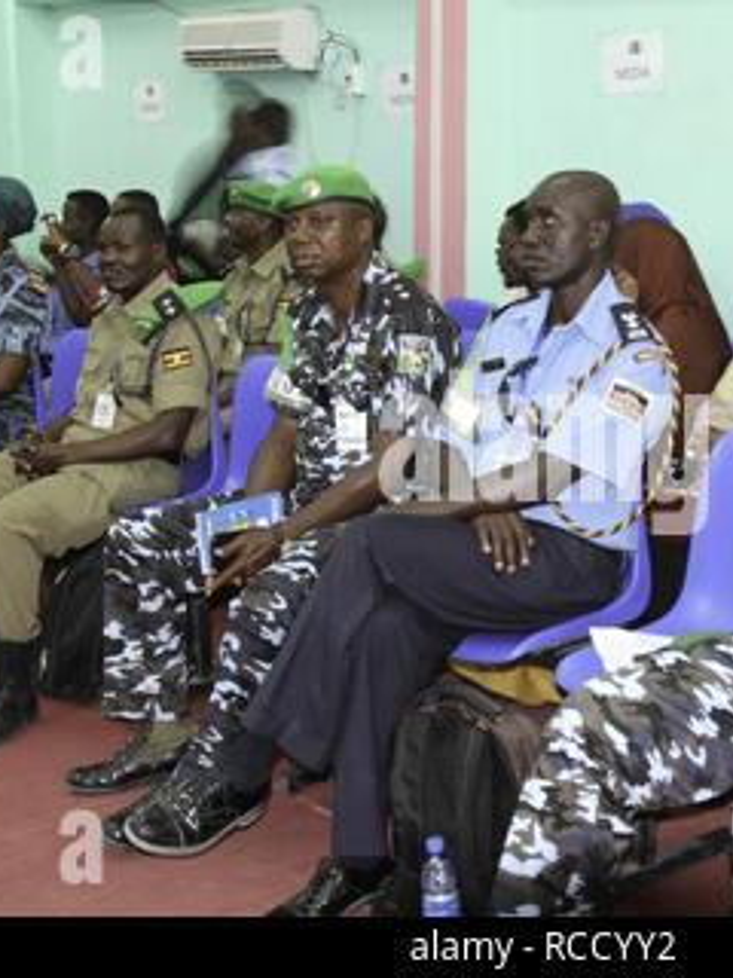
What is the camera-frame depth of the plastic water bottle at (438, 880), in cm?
219.9
